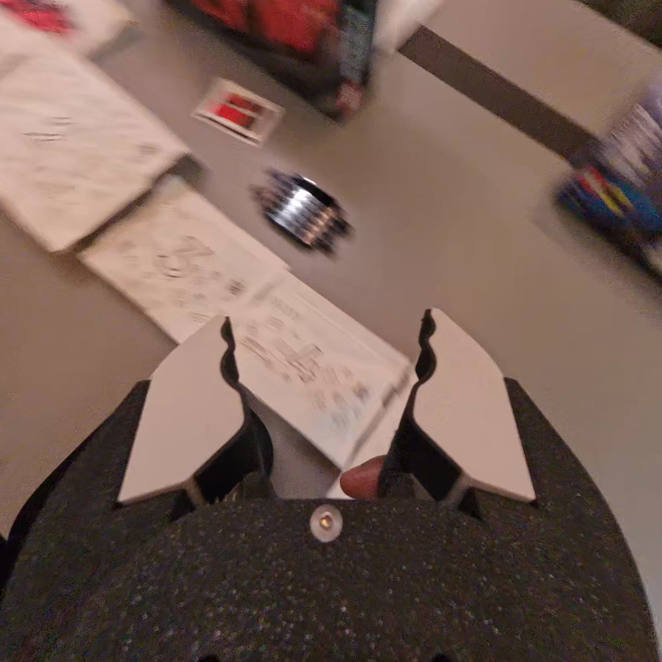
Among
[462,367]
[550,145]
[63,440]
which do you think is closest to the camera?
[462,367]

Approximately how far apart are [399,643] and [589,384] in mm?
294

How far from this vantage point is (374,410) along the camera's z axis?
0.731 feet

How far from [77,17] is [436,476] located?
0.51 meters

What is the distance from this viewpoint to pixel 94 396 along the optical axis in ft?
0.75

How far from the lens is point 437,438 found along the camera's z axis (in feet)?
0.22

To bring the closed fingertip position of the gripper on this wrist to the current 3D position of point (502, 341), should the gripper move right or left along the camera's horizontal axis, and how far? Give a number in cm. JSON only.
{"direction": "right", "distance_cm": 15.3}

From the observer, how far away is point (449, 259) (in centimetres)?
25.8

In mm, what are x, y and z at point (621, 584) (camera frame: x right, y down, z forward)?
(48, 41, 45)

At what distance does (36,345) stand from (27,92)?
22.9 centimetres

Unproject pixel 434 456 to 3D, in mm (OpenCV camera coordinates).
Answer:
(24, 29, 65)

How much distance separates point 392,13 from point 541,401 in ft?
1.41

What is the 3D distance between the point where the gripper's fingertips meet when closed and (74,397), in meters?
0.23

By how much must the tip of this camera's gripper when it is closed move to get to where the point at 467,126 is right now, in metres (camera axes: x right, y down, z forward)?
(0.141, -0.200, 0.141)

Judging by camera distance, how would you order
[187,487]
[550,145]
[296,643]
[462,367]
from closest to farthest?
1. [296,643]
2. [187,487]
3. [462,367]
4. [550,145]

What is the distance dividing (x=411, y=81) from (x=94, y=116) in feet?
1.01

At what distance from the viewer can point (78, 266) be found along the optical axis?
0.25m

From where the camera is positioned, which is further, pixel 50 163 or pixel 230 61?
pixel 230 61

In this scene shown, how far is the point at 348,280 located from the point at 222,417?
196mm

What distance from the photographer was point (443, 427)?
0.07 metres

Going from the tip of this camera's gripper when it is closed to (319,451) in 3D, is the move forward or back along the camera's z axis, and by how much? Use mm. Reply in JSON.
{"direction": "forward", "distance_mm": 80}

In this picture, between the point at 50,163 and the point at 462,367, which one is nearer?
the point at 462,367

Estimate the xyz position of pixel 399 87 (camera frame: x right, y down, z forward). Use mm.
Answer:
(72, -256, 292)

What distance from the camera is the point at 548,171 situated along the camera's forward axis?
0.913 feet

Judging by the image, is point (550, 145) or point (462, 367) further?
point (550, 145)

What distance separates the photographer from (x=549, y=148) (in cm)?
28.3

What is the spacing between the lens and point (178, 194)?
0.26 meters
